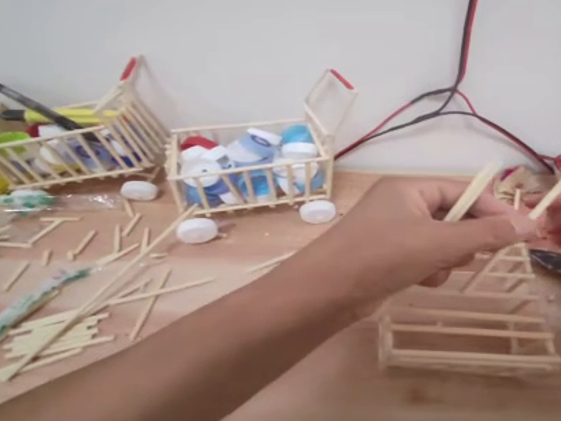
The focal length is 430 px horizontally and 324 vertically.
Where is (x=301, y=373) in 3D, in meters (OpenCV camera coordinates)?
(0.017, 0.140, 0.304)

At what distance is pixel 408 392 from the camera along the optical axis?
0.290m

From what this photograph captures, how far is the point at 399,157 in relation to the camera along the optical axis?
1.578 ft

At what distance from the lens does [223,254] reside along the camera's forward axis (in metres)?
0.398

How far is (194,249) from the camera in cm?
40.3

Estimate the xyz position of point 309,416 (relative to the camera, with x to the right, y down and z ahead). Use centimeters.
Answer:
(2.1, 16.5, 28.7)

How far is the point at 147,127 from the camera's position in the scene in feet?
1.402

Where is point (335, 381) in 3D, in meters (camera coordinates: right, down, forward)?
(0.039, 0.145, 0.298)

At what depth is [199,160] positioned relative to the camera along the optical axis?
0.381 meters

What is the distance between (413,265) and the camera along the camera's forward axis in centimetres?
18.8

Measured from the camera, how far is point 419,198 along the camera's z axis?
0.209 m

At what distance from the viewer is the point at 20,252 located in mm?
429
